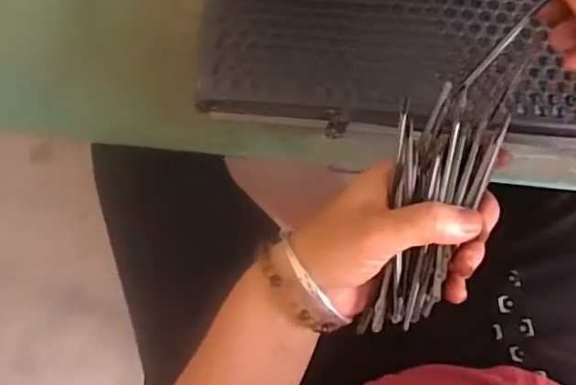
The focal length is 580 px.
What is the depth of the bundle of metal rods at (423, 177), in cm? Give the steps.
Edges: (451, 82), (401, 326)
True size ≈ 13.5 cm
Size in the image = √((451 − 401)² + (326 − 82)²) = 249 px
Depth = focal length × true size ÷ size in the image = 580 × 13.5 ÷ 249 = 31.4 cm
